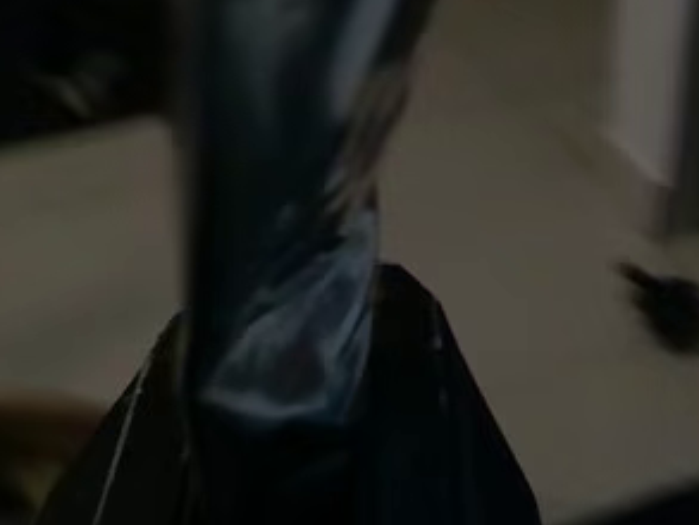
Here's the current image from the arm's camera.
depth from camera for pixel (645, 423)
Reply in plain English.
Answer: Pixel (645, 423) has a depth from the camera of 87.5 cm.
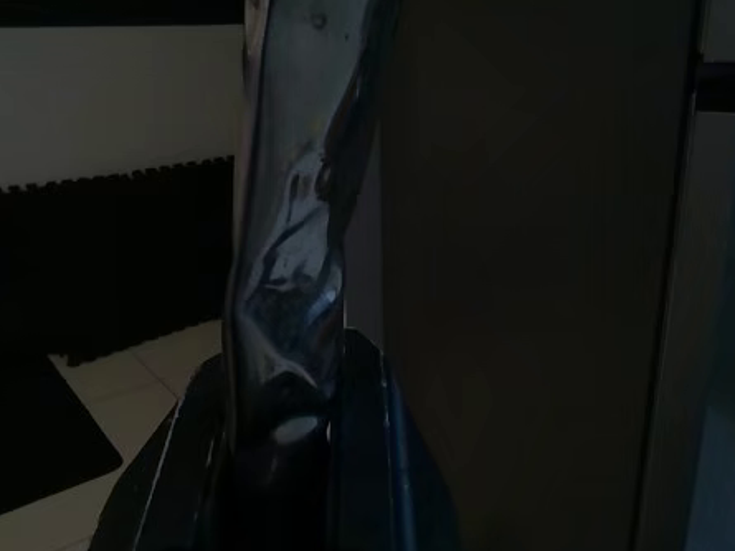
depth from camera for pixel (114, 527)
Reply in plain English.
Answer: Pixel (114, 527) has a depth from the camera of 6.6 cm.
